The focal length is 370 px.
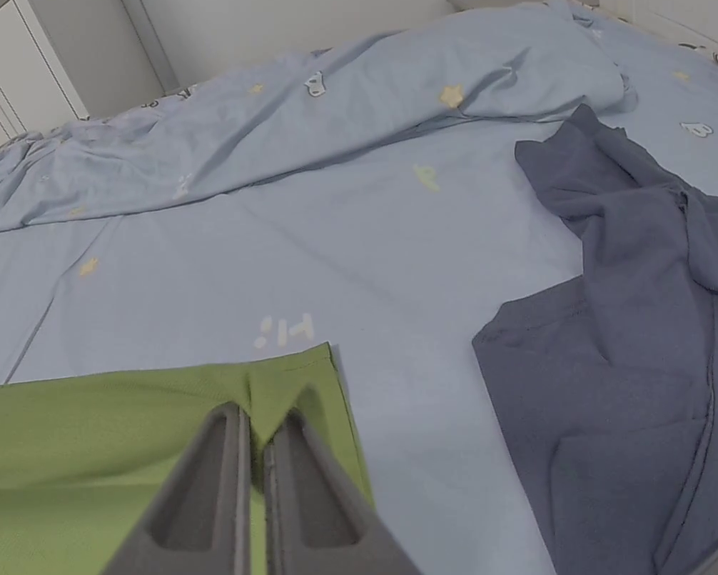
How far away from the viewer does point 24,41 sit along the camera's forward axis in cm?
64.7

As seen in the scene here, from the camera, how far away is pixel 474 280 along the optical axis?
12.13 inches

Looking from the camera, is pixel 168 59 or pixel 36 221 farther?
pixel 168 59

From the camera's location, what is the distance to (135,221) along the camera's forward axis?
452 millimetres

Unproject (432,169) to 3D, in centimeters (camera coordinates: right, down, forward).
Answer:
(8.8, -12.9, 41.4)

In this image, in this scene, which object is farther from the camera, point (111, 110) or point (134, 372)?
point (111, 110)

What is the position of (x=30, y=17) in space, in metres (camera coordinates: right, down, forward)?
(-0.919, -0.776, 0.597)

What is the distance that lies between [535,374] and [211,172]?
0.435m

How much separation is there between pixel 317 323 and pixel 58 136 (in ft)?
3.144

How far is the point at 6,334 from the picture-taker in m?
0.327

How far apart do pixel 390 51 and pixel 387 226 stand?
0.326 m

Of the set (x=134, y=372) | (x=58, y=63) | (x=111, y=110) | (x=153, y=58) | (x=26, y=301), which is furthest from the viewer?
(x=153, y=58)

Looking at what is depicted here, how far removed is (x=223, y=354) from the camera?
0.292 metres

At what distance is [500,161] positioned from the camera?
0.404 meters

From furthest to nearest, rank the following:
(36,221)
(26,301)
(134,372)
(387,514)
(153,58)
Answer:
(153,58), (36,221), (26,301), (134,372), (387,514)

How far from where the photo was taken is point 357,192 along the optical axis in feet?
1.345

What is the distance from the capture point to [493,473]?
8.50 inches

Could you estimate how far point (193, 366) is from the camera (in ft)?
0.944

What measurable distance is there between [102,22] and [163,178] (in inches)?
41.90

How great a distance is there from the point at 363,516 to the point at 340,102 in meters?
0.492

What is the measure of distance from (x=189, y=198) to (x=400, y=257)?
302mm

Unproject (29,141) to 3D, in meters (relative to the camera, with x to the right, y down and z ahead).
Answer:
(-0.903, -0.385, 0.699)

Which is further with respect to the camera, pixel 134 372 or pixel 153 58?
pixel 153 58
